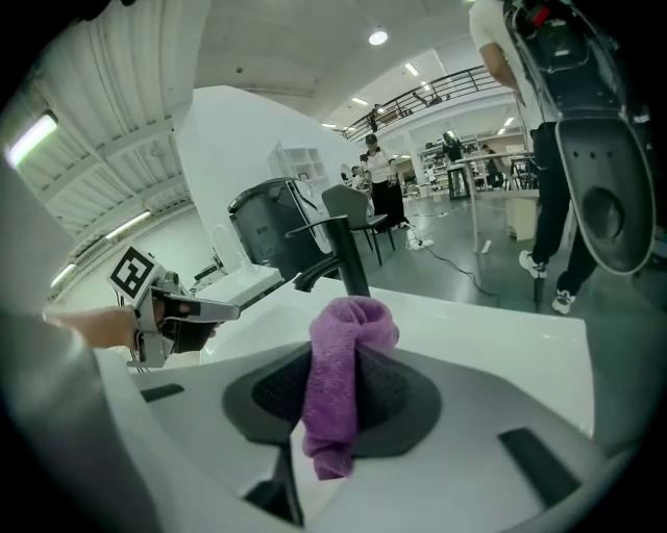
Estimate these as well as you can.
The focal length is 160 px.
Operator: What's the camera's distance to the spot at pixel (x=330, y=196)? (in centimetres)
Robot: 124.3 centimetres
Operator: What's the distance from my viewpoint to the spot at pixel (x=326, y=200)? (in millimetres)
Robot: 1296 millimetres
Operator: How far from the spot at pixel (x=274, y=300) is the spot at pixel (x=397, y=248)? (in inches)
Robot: 58.3 inches
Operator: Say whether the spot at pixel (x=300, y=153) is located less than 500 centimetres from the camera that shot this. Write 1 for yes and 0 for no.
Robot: 1
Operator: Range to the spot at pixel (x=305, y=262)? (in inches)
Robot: 49.6 inches
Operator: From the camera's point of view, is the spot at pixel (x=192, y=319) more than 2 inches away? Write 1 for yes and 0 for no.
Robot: 1
